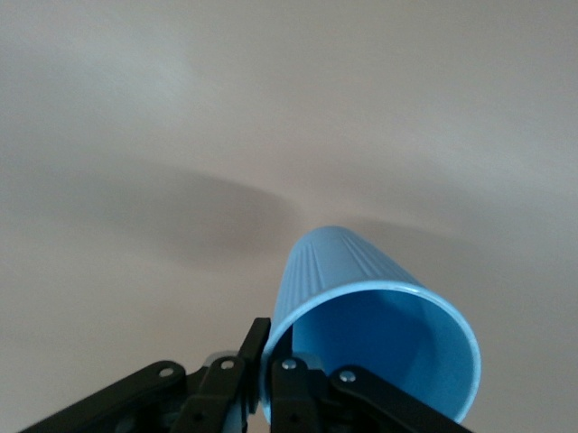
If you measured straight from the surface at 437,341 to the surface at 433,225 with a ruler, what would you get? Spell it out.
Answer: Six inches.
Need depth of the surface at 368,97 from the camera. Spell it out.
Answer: Eleven inches.
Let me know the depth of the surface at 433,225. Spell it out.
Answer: Twelve inches.
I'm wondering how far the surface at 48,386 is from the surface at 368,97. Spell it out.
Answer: Sixteen inches.
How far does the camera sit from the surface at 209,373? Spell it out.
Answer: Five inches.
